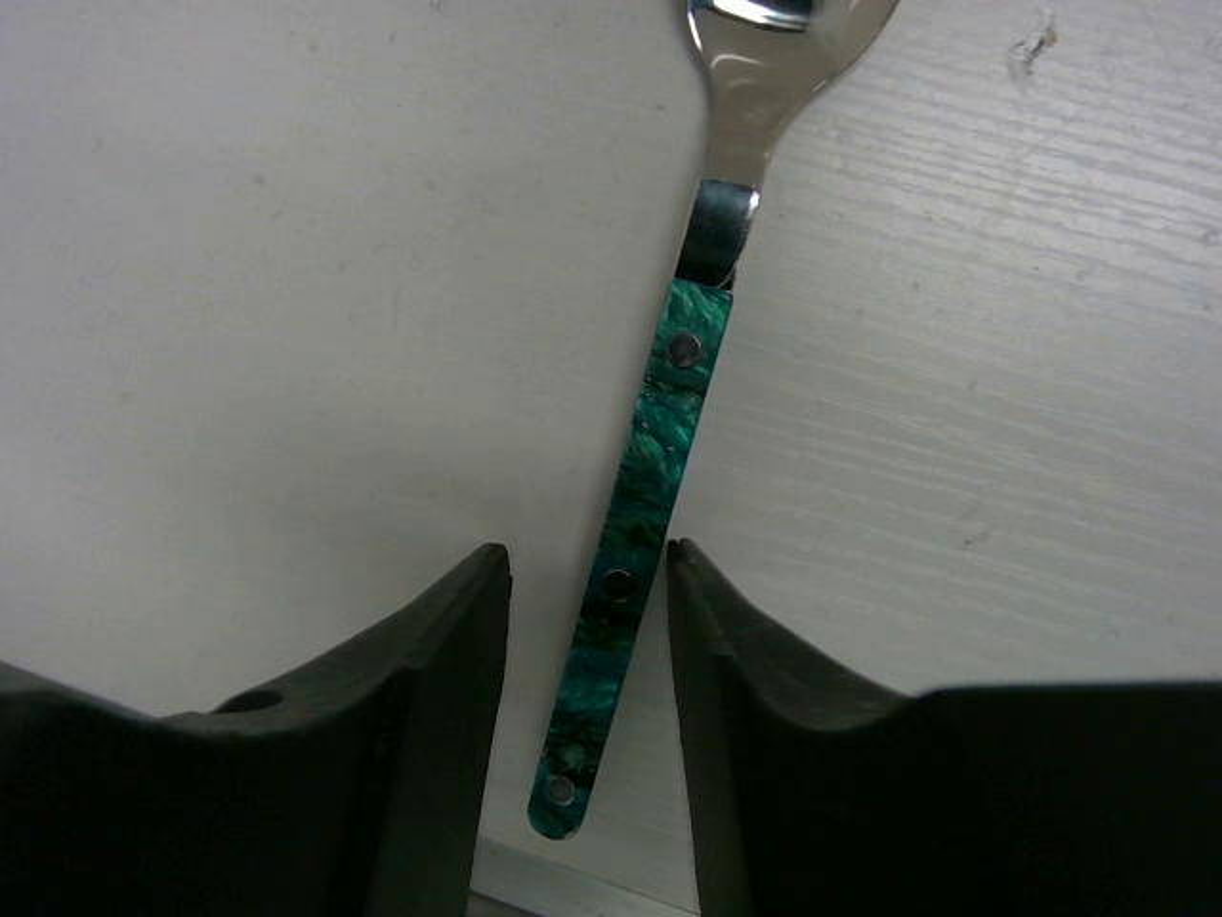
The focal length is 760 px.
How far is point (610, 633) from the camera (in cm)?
15.3
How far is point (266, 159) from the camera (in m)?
0.157
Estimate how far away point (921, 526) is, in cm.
14.7
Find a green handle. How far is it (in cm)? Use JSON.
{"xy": [640, 554], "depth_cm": 15.0}
